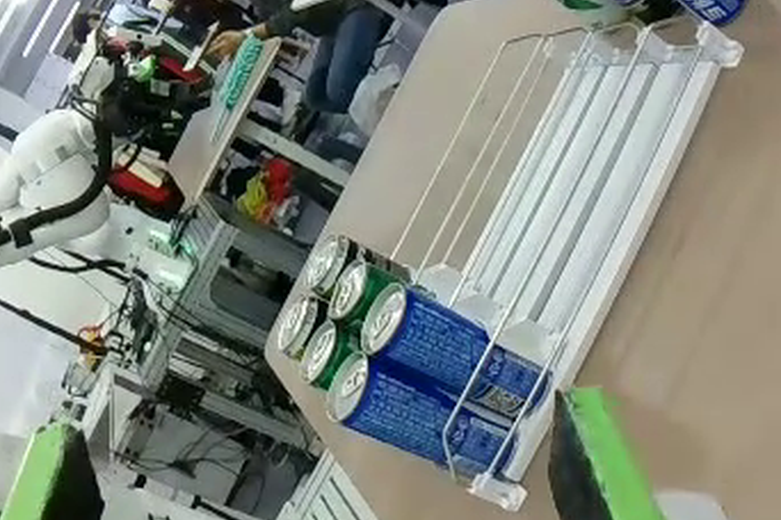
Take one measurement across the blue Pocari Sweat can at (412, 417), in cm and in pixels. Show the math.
True size ≈ 13.5 cm
Edges: (334, 382), (507, 460)
Size in pixels = sqrt((507 - 334)^2 + (460 - 382)^2) = 190 px
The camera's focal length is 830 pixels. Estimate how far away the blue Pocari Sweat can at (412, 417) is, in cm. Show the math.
Distance = focal length * true size / size in pixels = 830 * 13.5 / 190 = 59.0 cm
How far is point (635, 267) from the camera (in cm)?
57.0
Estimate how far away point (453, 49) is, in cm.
110.7
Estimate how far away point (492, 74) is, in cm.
95.7
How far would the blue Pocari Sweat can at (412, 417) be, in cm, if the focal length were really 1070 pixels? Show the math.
Distance = focal length * true size / size in pixels = 1070 * 13.5 / 190 = 76.0 cm
